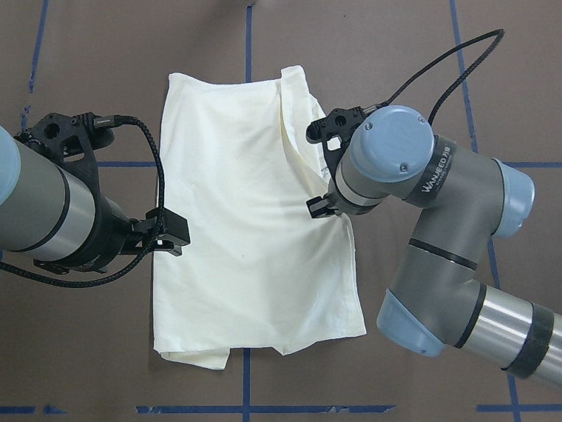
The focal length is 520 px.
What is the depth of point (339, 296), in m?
0.807
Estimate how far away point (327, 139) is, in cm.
68.4
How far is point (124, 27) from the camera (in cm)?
100.0
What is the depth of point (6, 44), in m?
0.981
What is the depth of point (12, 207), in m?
0.331
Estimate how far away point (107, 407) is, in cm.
75.7
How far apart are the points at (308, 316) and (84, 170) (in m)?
0.444
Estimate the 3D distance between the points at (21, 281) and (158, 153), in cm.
30.3
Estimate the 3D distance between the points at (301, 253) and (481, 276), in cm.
29.2
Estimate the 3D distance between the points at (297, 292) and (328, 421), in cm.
19.3
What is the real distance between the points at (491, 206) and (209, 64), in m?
0.624
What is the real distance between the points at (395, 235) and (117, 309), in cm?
46.4
